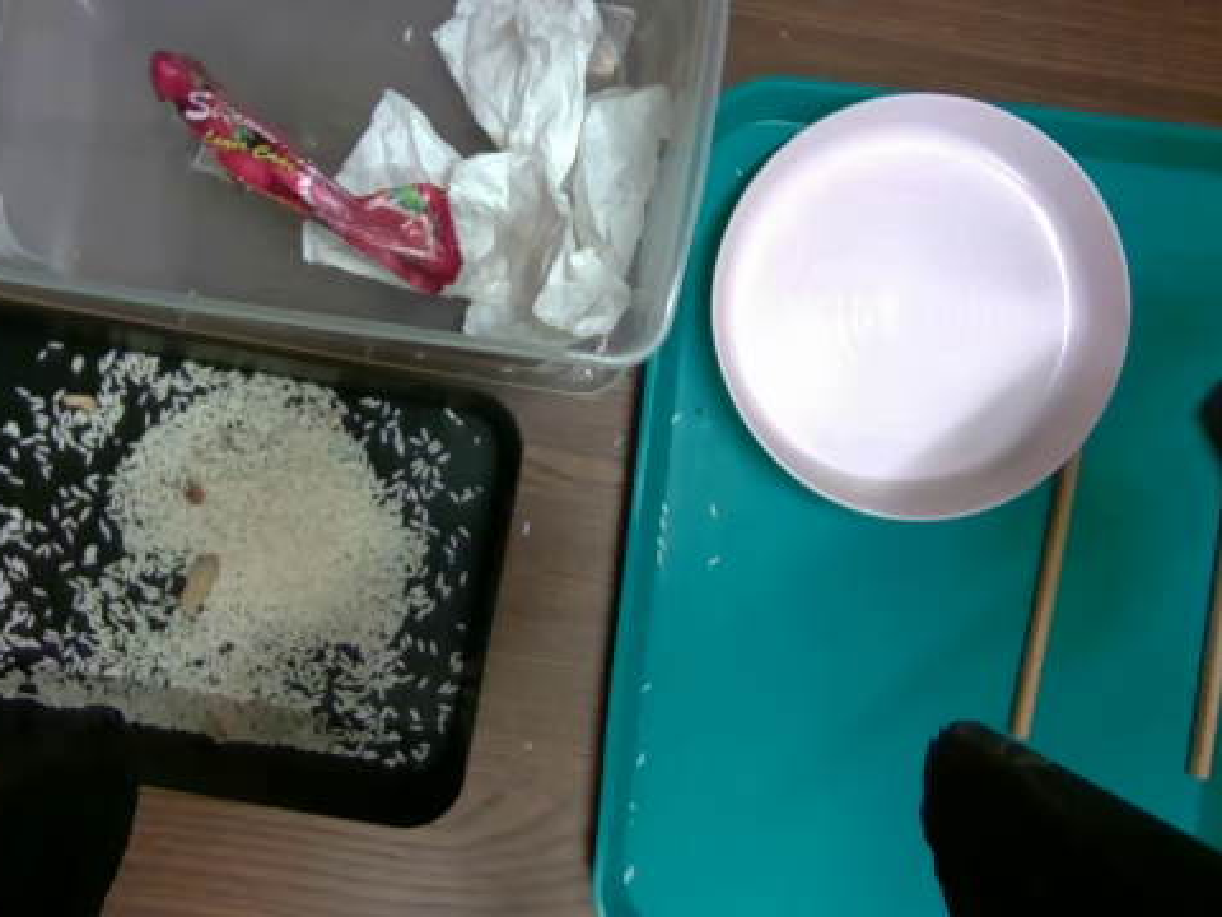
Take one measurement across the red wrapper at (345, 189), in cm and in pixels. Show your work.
Real span ≈ 13.4 cm
Opposite edges: (153, 77), (463, 259)
Apparent span = √((463 − 153)² + (259 − 77)²) = 359 px
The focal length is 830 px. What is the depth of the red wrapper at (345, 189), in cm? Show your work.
Distance = focal length × real span ÷ apparent span = 830 × 13.4 ÷ 359 = 31.0 cm
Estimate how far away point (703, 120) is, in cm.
27.8
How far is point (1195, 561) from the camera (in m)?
0.389
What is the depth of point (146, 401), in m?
0.374
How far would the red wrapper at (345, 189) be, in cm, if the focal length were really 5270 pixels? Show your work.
Distance = focal length × real span ÷ apparent span = 5270 × 13.4 ÷ 359 = 196.7 cm
